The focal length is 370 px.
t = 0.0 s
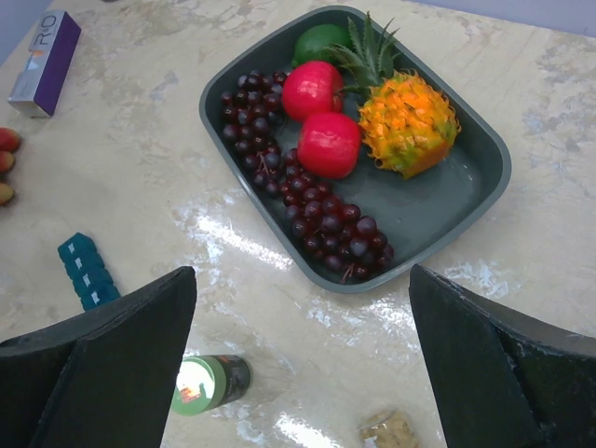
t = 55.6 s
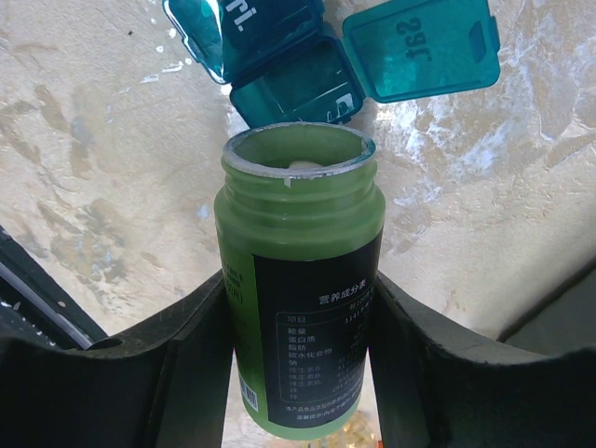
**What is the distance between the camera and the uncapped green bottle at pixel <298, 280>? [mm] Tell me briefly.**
Approximately 93 millimetres.

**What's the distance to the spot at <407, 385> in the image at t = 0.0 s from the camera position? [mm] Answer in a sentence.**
I'd estimate 384 millimetres.

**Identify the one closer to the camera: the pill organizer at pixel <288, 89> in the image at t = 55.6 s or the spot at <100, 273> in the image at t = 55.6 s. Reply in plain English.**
The pill organizer at pixel <288, 89> in the image at t = 55.6 s.

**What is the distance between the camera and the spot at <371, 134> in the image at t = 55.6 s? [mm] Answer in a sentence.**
I'd say 151 millimetres.

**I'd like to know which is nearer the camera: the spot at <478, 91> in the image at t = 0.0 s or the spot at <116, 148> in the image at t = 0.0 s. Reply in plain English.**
Looks like the spot at <478, 91> in the image at t = 0.0 s.

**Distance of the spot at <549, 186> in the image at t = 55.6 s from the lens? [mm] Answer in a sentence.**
It's 166 millimetres away.

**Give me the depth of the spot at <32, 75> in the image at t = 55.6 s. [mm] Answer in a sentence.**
The spot at <32, 75> in the image at t = 55.6 s sits about 136 millimetres away.

